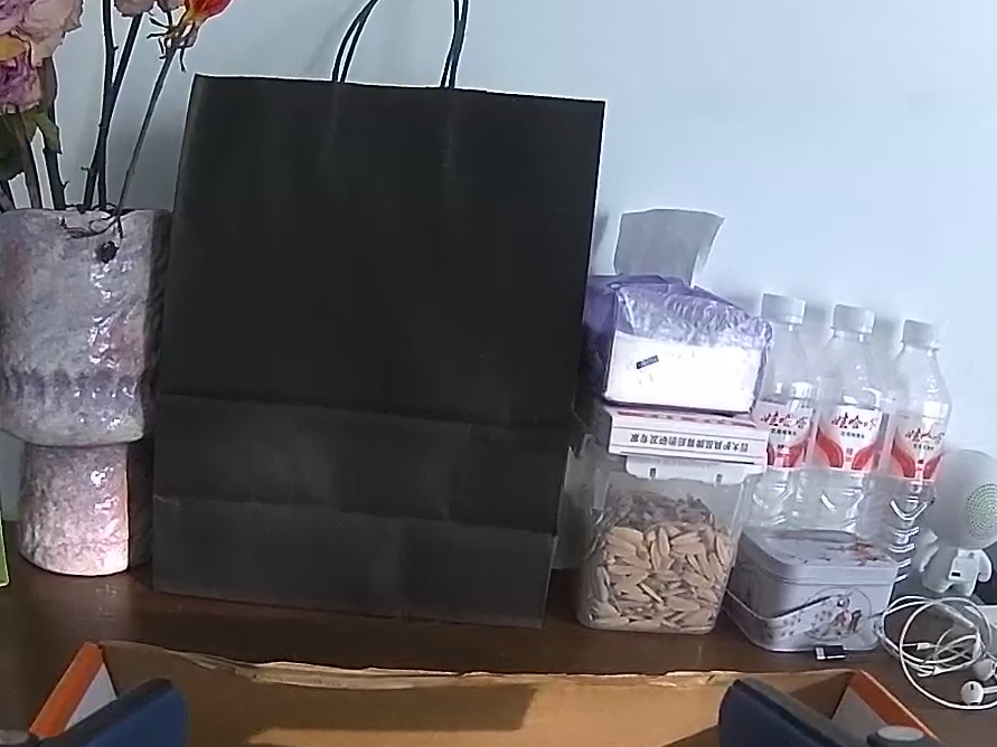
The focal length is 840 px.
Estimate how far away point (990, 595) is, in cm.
60.0
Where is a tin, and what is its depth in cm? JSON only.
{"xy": [806, 591], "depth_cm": 50.5}
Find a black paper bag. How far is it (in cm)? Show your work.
Position in the image: (370, 361)
Edge pixels: (169, 259), (582, 304)
Apparent size = sqrt((582 - 169)^2 + (304 - 259)^2) = 415 px
Actual size: about 24.7 cm
Distance = focal length * actual size / apparent size = 840 * 24.7 / 415 = 50.0 cm
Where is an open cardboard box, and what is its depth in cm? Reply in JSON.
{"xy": [460, 719], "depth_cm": 32.3}
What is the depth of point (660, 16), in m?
0.53
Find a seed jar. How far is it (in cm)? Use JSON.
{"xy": [655, 551], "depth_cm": 51.1}
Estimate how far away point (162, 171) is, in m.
0.53
